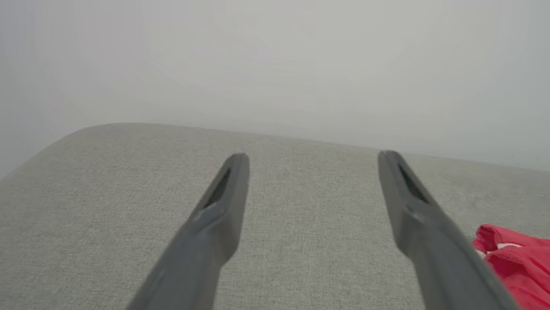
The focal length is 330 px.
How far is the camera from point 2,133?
753mm

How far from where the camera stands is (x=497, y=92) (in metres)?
0.627

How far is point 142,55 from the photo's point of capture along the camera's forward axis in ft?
2.077

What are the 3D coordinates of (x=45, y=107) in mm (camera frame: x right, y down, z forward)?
(-462, -98, 707)

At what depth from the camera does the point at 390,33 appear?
0.574 m

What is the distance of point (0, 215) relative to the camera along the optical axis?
13.57 inches

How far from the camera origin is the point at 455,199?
15.25 inches

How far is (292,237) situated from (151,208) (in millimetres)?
144

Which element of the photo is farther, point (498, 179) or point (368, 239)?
point (498, 179)

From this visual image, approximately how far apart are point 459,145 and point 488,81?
0.154 metres

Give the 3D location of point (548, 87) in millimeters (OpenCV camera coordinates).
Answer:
(586, -139, 615)

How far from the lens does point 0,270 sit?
0.942 feet

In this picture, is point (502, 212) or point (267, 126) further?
point (267, 126)

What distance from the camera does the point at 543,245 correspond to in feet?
0.876

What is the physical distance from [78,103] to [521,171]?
0.825 metres

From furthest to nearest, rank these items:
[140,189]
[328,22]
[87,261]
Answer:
1. [328,22]
2. [140,189]
3. [87,261]

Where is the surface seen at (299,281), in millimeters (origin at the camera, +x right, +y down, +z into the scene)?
(21, 102, 281)

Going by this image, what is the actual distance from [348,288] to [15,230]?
0.982 feet

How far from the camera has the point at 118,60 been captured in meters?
0.641

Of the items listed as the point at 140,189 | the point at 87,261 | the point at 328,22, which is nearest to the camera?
the point at 87,261

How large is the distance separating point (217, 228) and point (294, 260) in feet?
0.746

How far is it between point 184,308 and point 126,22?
64.9cm

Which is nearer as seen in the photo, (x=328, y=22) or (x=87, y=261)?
(x=87, y=261)
